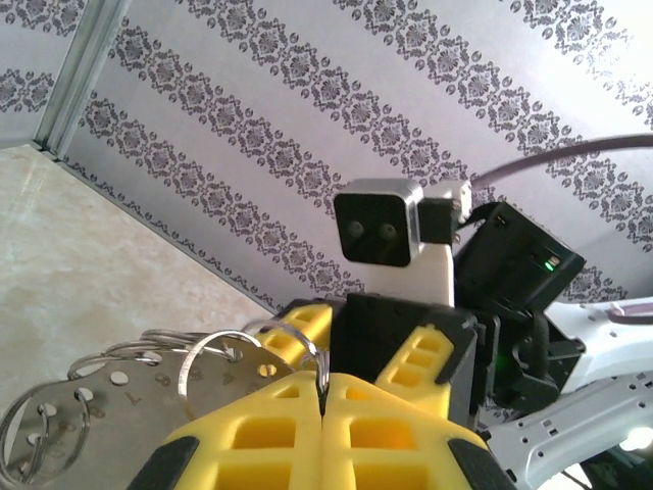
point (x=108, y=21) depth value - 62.1 centimeters
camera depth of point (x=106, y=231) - 58.1 centimeters
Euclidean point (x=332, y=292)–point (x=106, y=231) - 38.8 centimeters
